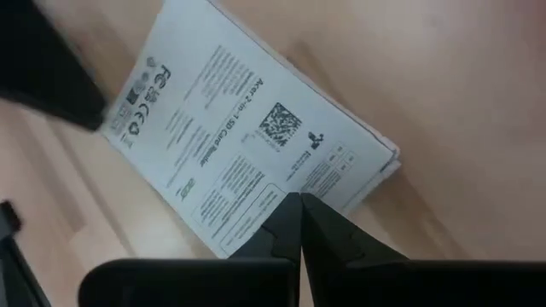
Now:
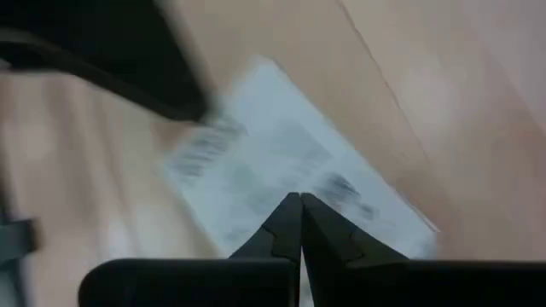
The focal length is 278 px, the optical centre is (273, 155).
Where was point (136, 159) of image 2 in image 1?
hidden
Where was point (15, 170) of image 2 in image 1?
out of view
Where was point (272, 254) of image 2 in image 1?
on the gripper
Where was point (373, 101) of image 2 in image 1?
out of view
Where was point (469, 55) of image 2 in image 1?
out of view
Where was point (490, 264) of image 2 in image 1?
on the gripper
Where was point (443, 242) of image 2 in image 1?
[372, 79]
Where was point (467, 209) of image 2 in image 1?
[389, 32]
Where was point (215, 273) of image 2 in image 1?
on the gripper
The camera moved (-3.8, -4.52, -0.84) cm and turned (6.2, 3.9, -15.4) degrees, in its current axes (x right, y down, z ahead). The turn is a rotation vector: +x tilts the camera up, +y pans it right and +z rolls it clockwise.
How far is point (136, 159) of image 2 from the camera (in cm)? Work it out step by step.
In image 1: hidden, so can't triangulate
Depth by eye ≈ 17.7 cm
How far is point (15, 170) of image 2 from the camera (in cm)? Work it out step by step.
In image 1: out of view, so can't triangulate
Depth by eye ≈ 21.3 cm
